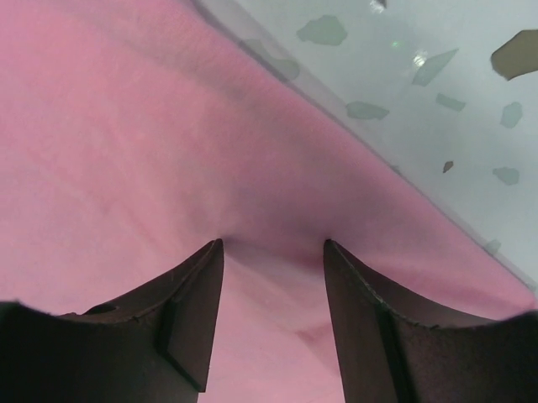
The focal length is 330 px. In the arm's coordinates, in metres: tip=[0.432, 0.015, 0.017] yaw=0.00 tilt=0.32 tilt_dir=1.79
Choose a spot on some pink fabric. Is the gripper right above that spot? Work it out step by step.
Pink fabric: at (152, 143)
Going straight down, the gripper lands at: (273, 239)
Gap right in the image ≈ -0.048 m
Gap up in the image ≈ 0.046 m
Image right, in the arm's axes = (cos(yaw), sin(yaw)) = (cos(0.00), sin(0.00)) = (1.000, 0.000)
Image up, in the arm's axes = (-sin(yaw), cos(yaw)) = (0.000, 1.000)
Move = gap right * image right + gap up * image up = -0.048 * (1.000, 0.000) + 0.046 * (0.000, 1.000) = (-0.048, 0.046) m
Goal = tip + move = (0.432, 0.015) + (-0.048, 0.046) = (0.384, 0.061) m
Length of the move = sqrt((-0.048)^2 + 0.046^2) = 0.066 m
Lined up (within 0.02 m)? 0.066 >= 0.02, so no
